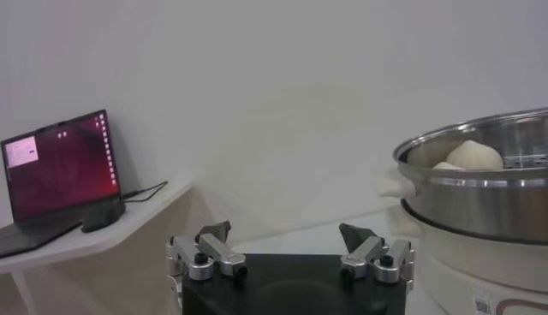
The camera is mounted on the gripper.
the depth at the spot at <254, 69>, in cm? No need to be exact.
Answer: 70 centimeters
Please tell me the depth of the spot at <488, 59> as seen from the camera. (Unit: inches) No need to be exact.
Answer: 24 inches
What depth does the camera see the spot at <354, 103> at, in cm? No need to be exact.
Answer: 68 centimeters
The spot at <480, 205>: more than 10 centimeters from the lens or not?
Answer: yes
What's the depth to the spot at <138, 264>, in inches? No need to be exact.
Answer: 33 inches
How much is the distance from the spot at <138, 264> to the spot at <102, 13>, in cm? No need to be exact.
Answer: 71 centimeters
